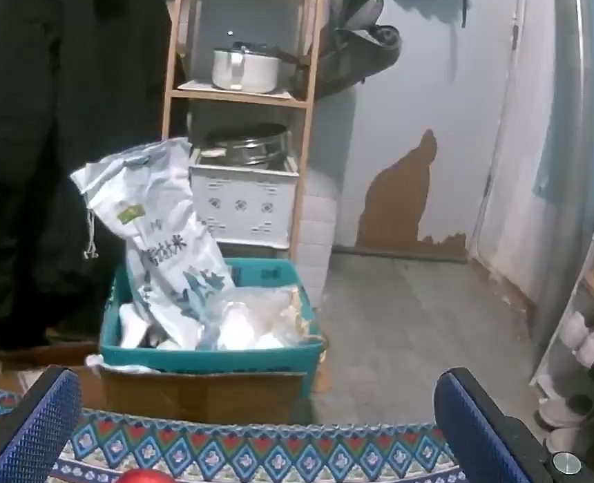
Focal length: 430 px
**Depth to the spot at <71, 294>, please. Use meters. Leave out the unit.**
0.727

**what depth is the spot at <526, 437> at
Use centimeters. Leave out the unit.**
7.4

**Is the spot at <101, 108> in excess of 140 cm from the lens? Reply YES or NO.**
NO

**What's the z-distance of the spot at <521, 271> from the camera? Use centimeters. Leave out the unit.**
164.9

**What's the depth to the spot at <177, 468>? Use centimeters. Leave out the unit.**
39.3

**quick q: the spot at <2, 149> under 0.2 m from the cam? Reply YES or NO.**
NO

